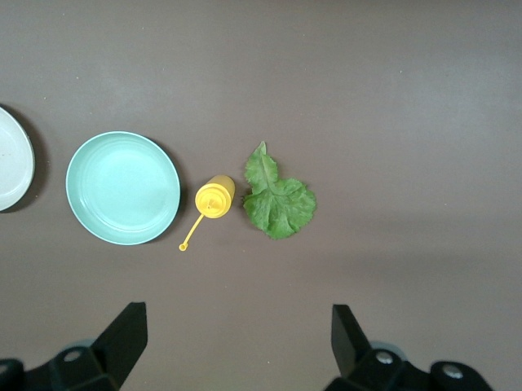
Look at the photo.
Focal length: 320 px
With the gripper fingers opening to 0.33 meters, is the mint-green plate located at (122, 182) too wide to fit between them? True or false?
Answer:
false
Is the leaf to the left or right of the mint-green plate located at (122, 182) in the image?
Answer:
right
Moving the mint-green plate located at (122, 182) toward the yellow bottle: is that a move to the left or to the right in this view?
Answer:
right
